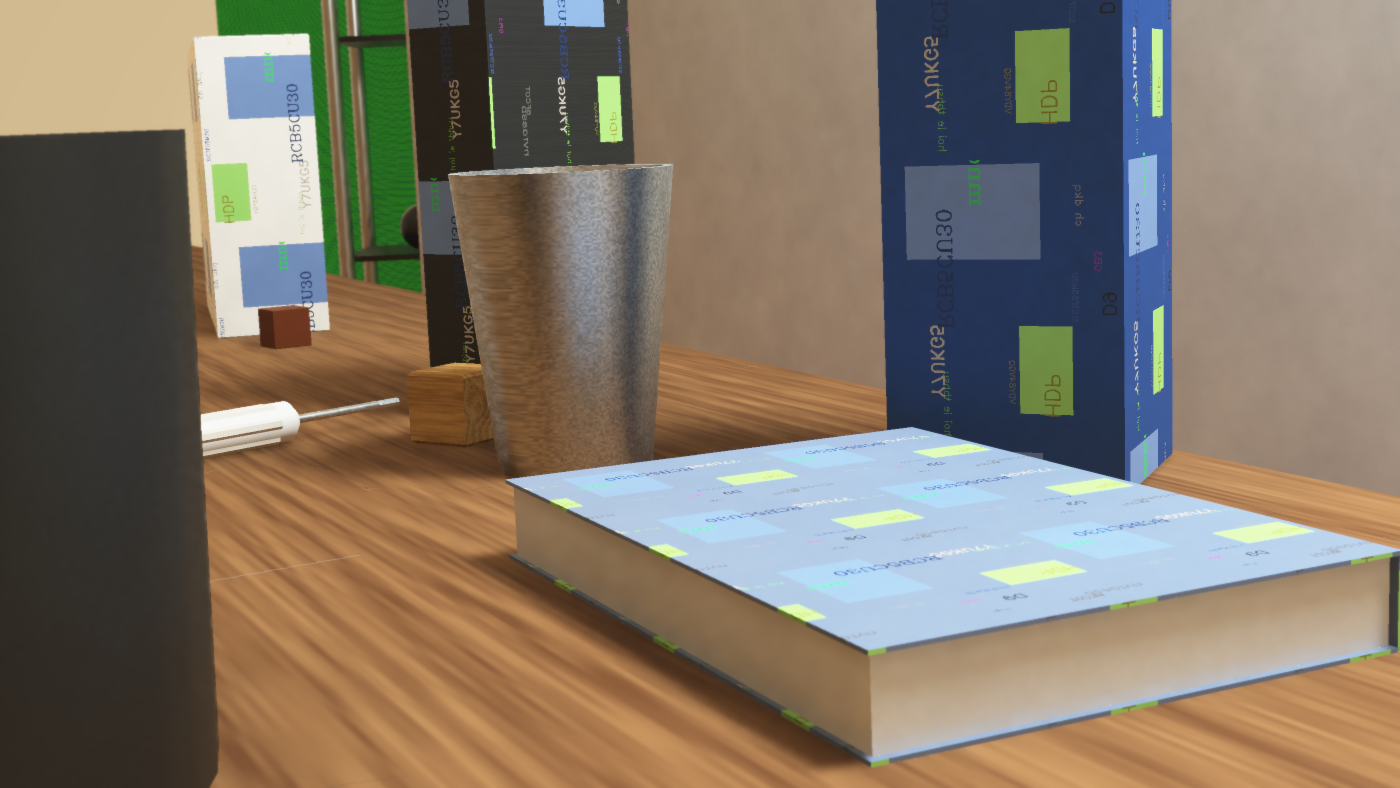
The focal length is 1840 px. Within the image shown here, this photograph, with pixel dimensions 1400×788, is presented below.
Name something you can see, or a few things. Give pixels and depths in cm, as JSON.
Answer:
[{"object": "box", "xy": [257, 179], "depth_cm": 102.5}, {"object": "block", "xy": [284, 327], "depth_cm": 97.2}]

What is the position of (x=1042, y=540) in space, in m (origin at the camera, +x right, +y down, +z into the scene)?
(0.073, 0.031, 0.392)

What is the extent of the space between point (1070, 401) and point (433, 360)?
28.2 cm

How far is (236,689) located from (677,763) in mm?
107

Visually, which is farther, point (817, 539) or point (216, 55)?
point (216, 55)

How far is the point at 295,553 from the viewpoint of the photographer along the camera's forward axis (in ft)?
1.65

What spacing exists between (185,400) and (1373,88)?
0.70 metres

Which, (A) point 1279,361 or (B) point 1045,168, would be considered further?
(A) point 1279,361

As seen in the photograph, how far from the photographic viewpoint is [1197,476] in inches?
21.80

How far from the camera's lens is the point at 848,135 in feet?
4.20

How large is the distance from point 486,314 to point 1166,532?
0.852ft

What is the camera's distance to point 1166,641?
350 mm

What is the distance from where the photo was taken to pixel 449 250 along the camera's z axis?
703 mm

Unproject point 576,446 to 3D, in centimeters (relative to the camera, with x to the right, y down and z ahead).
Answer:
(-3.9, 1.7, 58.4)

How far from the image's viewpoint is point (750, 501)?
44.3 centimetres

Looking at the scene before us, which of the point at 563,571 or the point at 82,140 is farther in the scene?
the point at 563,571

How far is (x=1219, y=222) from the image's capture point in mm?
965

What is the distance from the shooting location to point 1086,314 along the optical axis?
1.708ft
